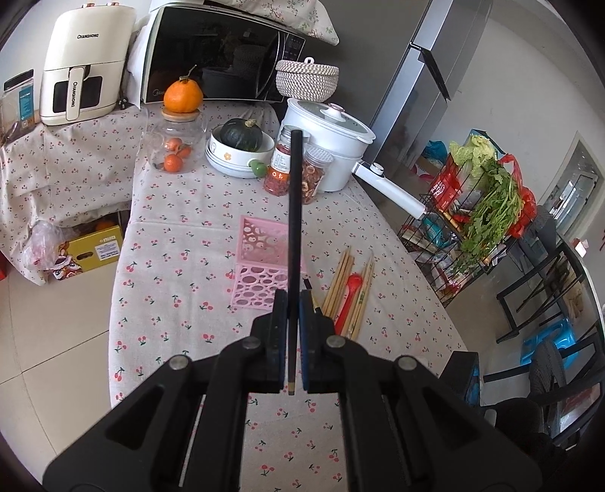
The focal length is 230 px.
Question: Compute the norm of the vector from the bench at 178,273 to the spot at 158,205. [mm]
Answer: 147

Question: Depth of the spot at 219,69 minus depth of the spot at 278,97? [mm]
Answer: -195

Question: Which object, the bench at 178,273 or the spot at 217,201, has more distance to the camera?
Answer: spot at 217,201

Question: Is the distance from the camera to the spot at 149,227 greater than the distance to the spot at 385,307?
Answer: No

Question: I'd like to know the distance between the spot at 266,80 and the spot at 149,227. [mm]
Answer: 536

